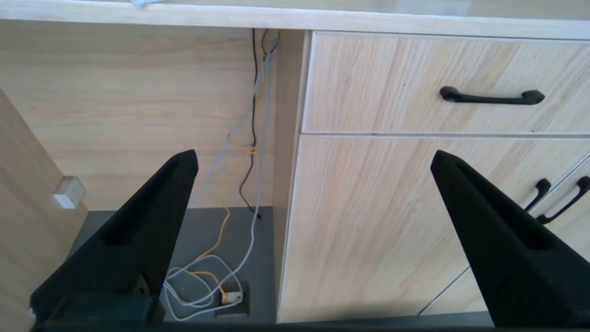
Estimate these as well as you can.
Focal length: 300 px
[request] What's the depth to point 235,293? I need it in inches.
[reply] Somewhere near 39.4 inches.
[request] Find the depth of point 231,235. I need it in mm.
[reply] I'd say 1122 millimetres.
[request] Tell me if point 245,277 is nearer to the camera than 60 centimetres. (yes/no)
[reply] No
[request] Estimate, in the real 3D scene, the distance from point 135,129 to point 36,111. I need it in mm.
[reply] Around 261 millimetres.
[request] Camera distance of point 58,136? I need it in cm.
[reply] 92.3 centimetres or so.
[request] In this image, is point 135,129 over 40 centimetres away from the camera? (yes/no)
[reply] Yes
